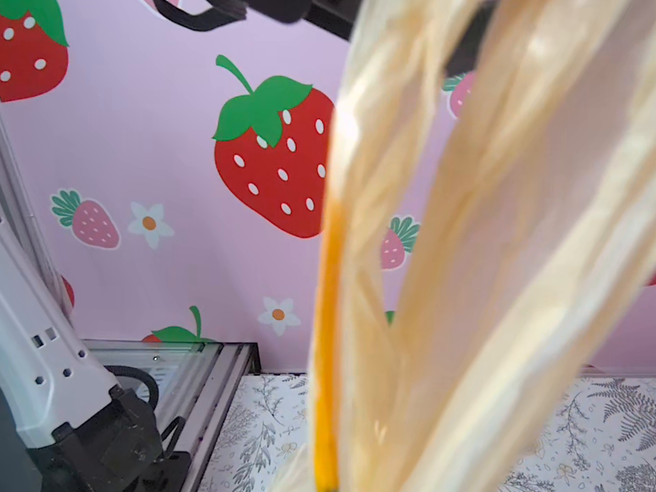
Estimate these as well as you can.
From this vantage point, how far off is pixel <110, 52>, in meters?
0.596 m
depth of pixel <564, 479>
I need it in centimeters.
46.1 cm
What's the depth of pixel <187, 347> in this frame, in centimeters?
72.9 cm
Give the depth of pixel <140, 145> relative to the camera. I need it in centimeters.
63.1 cm
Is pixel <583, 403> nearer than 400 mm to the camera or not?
No
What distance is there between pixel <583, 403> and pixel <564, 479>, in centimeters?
12.8 cm
